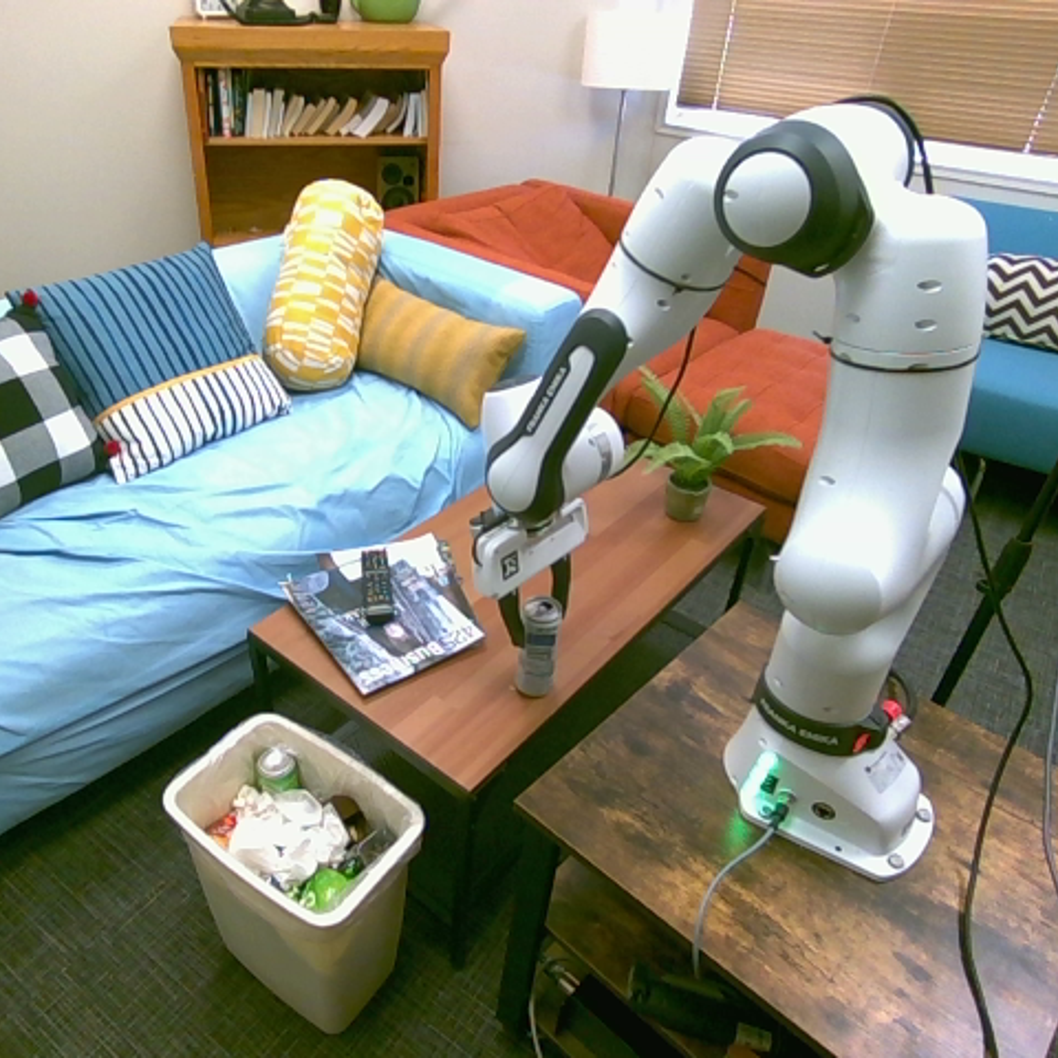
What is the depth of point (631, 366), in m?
0.846
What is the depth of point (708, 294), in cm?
80.9
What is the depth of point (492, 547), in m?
1.061
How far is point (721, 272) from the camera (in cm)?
79.4
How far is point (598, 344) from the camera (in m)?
0.830
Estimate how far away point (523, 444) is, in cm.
91.8
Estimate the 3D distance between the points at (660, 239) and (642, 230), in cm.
2.1
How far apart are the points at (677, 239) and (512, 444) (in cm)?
26.3
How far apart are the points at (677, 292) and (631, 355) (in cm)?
7.1
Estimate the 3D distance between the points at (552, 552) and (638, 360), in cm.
35.9
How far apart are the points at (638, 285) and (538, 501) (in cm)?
24.2
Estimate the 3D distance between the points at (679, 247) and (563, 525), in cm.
45.3
